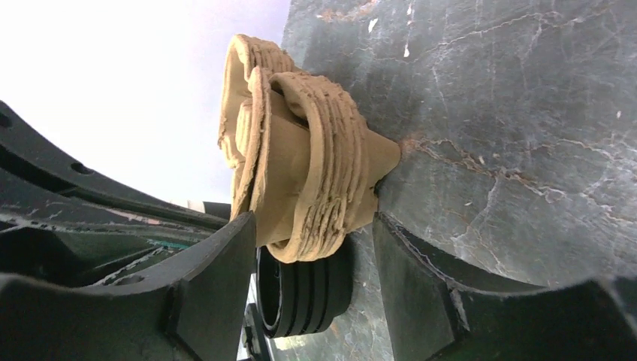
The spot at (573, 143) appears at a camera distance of 0.116 metres.
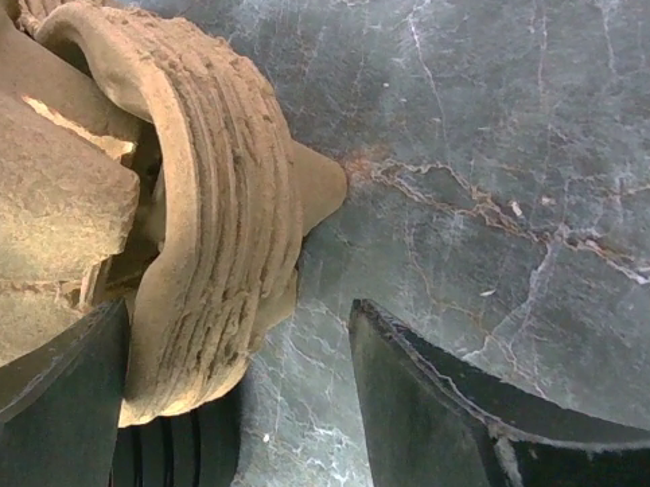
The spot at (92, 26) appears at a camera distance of 0.129 metres.
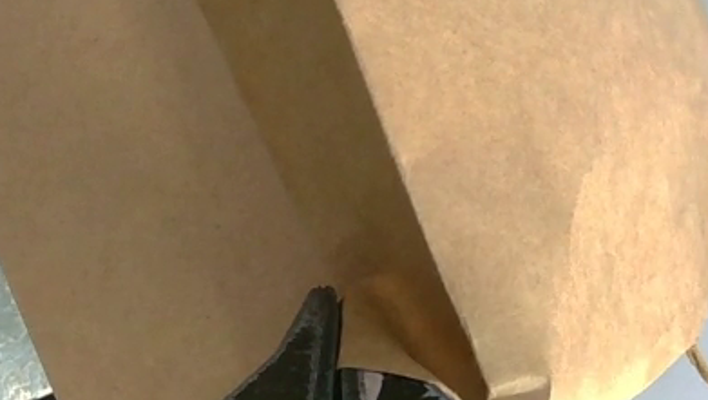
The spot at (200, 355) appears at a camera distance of 0.164 metres.
